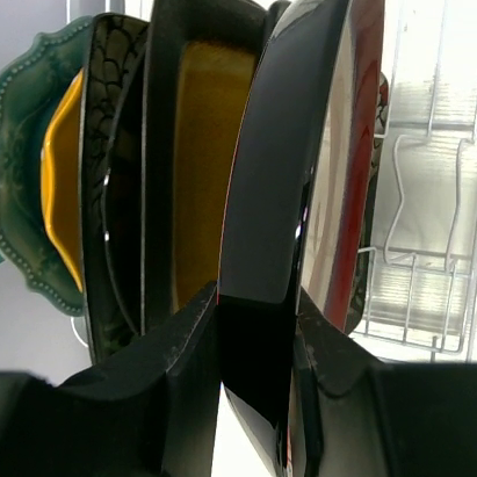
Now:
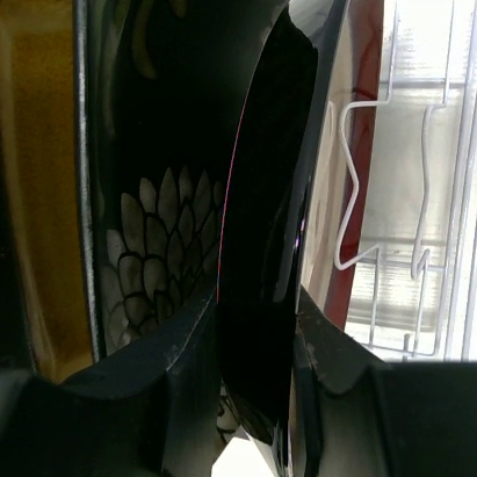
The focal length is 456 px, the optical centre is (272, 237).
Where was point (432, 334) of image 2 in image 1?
[456, 337]
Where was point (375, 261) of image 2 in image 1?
[410, 271]
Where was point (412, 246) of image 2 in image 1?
[443, 259]
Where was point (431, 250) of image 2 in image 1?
[458, 263]
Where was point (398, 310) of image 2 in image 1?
[429, 314]
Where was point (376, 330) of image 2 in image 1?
[409, 331]
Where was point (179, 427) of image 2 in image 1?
on the gripper
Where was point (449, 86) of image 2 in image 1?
out of view
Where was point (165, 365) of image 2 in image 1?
on the gripper
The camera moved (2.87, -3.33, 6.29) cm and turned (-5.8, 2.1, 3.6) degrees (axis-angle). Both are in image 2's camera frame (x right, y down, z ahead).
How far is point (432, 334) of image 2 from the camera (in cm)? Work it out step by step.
Same point in image 1: (456, 337)
Lens distortion: small
With the camera's turn undone = (456, 337) rotated by (5.8, -2.1, -3.6) degrees = (438, 278)
Shift in y = 278 − 334 = -56 px
Pixels from centre = 278 − 237 = 41 px
Depth = (focal length × move down − pixels from centre × move ahead) ÷ shift = (456 × (-3.33) − 41 × 6.29) ÷ (-56) = (-1518.48 − 257.89) ÷ (-56) = -1776.37 ÷ (-56) = 31.7 cm
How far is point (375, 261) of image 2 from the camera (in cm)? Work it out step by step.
Same point in image 1: (410, 271)
Lens distortion: small
With the camera's turn undone = (410, 271) rotated by (5.8, -2.1, -3.6) degrees = (392, 217)
Shift in y = 217 − 261 = -44 px
Pixels from centre = 217 − 237 = -20 px
Depth = (focal length × move down − pixels from centre × move ahead) ÷ shift = (456 × (-3.33) − (-20) × 6.29) ÷ (-44) = (-1518.48 − (-125.8)) ÷ (-44) = -1392.68 ÷ (-44) = 31.7 cm
